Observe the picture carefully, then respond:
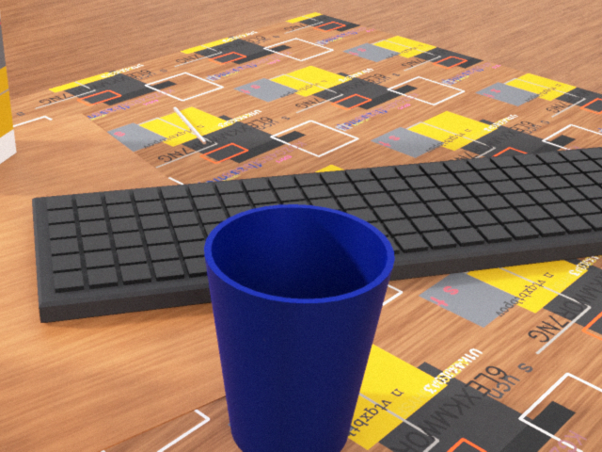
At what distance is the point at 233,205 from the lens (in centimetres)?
58.8

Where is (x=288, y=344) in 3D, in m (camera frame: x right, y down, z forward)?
(-0.005, 0.048, 0.361)

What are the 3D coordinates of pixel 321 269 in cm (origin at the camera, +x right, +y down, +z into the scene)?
(1.0, 2.1, 42.6)

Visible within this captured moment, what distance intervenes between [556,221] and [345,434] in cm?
25.2

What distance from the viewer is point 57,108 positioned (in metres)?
0.763

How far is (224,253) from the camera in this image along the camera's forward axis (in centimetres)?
40.1

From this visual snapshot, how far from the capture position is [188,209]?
0.580m

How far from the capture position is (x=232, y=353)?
0.380m

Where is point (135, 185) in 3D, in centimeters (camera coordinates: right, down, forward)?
(-11.9, -2.9, 64.2)

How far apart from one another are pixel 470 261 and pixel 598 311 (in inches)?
3.12

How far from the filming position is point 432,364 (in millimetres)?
480

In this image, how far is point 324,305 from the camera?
35.0cm

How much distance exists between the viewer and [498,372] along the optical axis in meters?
0.478

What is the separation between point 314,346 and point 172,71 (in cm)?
54.8

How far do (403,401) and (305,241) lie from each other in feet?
0.329

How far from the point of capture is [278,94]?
0.815 metres

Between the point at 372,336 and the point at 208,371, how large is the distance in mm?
113
